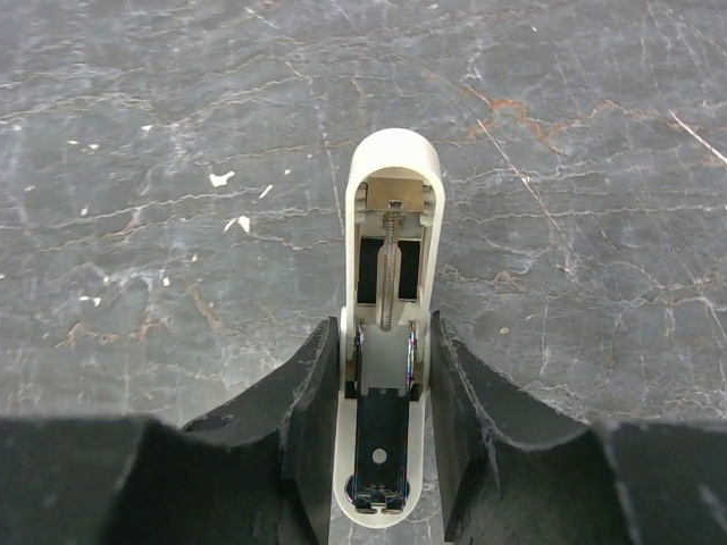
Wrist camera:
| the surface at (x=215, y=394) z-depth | 20.6cm. |
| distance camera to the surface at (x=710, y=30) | 22.5cm. |
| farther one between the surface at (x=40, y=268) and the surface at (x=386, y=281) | The surface at (x=40, y=268). |
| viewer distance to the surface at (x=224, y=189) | 22.7cm. |
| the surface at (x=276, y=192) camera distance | 22.4cm. |
